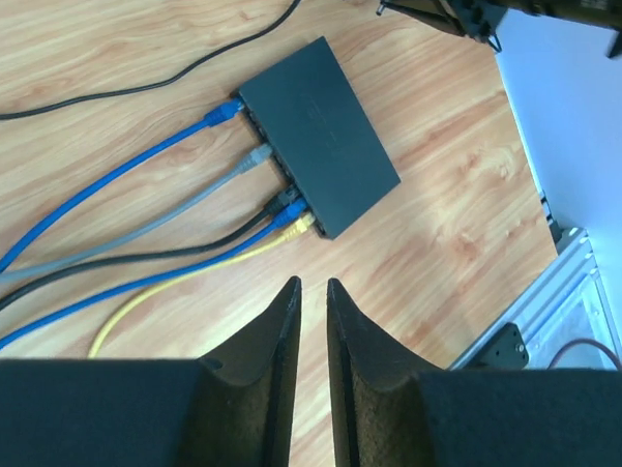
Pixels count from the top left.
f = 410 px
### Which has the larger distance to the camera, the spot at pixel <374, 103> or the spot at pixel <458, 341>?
The spot at pixel <458, 341>

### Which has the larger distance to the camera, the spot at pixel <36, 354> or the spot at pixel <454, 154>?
The spot at pixel <454, 154>

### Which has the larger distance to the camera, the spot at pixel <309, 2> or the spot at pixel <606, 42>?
The spot at pixel <606, 42>

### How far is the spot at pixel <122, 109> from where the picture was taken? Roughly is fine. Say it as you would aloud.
Thirty-one centimetres

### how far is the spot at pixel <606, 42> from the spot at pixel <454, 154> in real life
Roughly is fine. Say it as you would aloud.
Twenty-one centimetres

